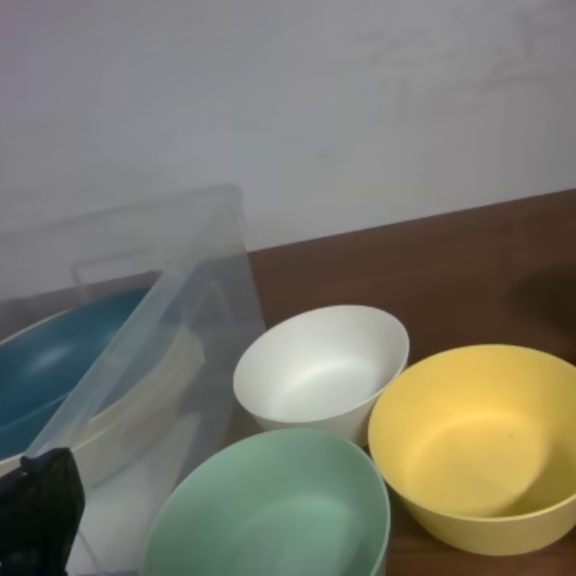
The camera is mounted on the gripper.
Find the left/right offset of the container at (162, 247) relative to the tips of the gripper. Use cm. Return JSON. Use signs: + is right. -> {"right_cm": -14.5}
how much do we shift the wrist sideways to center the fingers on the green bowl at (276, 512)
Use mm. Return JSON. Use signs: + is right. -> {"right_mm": -32}
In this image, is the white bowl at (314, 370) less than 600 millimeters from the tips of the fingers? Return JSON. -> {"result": true}
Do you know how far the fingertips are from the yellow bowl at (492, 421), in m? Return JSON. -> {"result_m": 0.248}
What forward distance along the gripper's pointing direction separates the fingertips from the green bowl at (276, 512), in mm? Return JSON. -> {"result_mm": 144}
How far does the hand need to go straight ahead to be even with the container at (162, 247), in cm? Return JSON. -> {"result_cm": 34.2}
